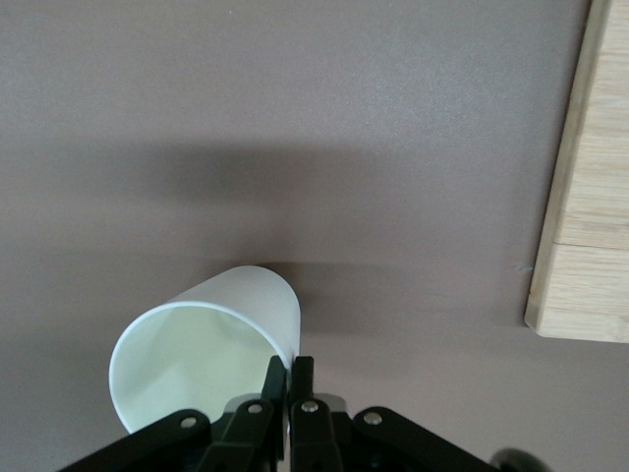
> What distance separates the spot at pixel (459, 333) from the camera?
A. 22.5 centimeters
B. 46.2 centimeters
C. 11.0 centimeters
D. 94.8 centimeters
A. 22.5 centimeters
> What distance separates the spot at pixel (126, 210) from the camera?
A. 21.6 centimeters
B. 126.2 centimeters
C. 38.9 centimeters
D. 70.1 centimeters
A. 21.6 centimeters
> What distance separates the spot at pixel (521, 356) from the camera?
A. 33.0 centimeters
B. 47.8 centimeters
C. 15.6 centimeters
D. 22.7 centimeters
D. 22.7 centimeters
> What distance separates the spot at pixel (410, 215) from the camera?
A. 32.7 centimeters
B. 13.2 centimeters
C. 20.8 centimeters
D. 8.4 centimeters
C. 20.8 centimeters
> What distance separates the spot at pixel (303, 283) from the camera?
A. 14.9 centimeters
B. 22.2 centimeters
B. 22.2 centimeters
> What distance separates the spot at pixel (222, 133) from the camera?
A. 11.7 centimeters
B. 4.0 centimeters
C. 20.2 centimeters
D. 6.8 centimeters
C. 20.2 centimeters
